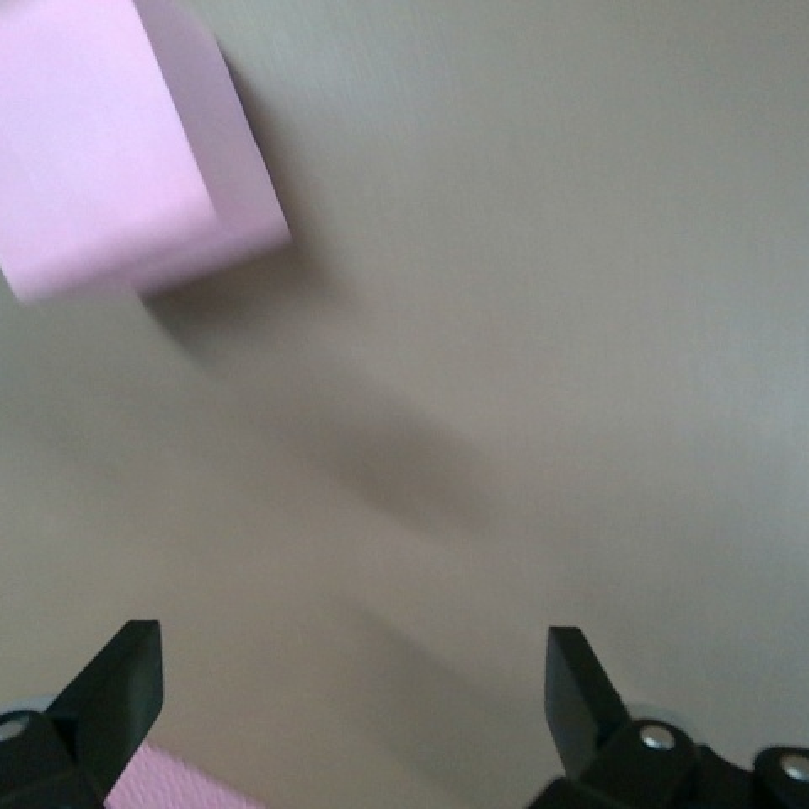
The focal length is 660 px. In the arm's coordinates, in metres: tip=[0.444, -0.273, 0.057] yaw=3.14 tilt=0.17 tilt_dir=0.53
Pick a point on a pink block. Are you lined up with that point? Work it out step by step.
Pink block: pixel (90, 117)
Going straight down, the gripper lands at: (392, 559)
Offset right in the image ≈ -0.059 m
Offset up in the image ≈ 0.133 m
Image right, in the arm's axes = (cos(yaw), sin(yaw)) = (cos(3.14), sin(3.14)) = (-1.000, 0.002)
Image up, in the arm's axes = (-sin(yaw), cos(yaw)) = (-0.002, -1.000)
Move = offset right × image right + offset up × image up = -0.059 × (-1.000, 0.002) + 0.133 × (-0.002, -1.000) = (0.059, -0.133) m
Goal = tip + move = (0.444, -0.273) + (0.059, -0.133) = (0.503, -0.406) m
Distance to move = √(0.059² + (-0.133)²) = 0.145 m
Lined up (within 0.02 m)? 0.145 ≥ 0.02, so no
